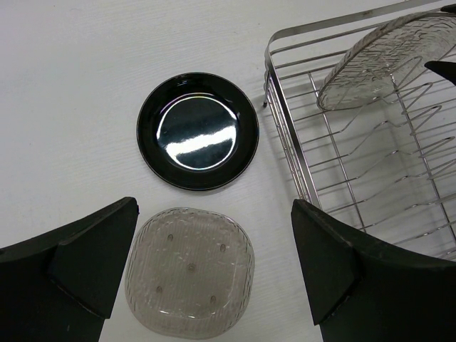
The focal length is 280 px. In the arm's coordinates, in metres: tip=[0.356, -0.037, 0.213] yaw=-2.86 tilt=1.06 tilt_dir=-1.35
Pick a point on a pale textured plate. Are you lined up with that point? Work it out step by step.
Pale textured plate: at (396, 50)
Where the gripper would land if it went straight down: (203, 215)
Error right in the image ≈ 0.189 m
Error up in the image ≈ 0.161 m
Image right, in the arm's axes = (cos(yaw), sin(yaw)) = (cos(-2.86), sin(-2.86)) = (-0.961, -0.278)
Image up, in the arm's axes = (-sin(yaw), cos(yaw)) = (0.278, -0.961)
Move = error right · image right + error up · image up = 0.189 · (-0.961, -0.278) + 0.161 · (0.278, -0.961) = (-0.137, -0.207) m
New position = tip + move = (0.356, -0.037) + (-0.137, -0.207) = (0.219, -0.244) m
Distance to move = √((-0.137)² + (-0.207)²) = 0.248 m
Lined up (within 0.02 m)? 0.248 ≥ 0.02, so no
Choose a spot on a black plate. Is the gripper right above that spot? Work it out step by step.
Black plate: at (198, 121)
Where the gripper would land if it went straight down: (203, 215)
Error right in the image ≈ -0.008 m
Error up in the image ≈ 0.118 m
Image right, in the arm's axes = (cos(yaw), sin(yaw)) = (cos(-2.86), sin(-2.86)) = (-0.961, -0.278)
Image up, in the arm's axes = (-sin(yaw), cos(yaw)) = (0.278, -0.961)
Move = error right · image right + error up · image up = -0.008 · (-0.961, -0.278) + 0.118 · (0.278, -0.961) = (0.040, -0.111) m
New position = tip + move = (0.356, -0.037) + (0.040, -0.111) = (0.396, -0.148) m
Distance to move = √(0.040² + (-0.111)²) = 0.118 m
Lined up (within 0.02 m)? 0.118 ≥ 0.02, so no
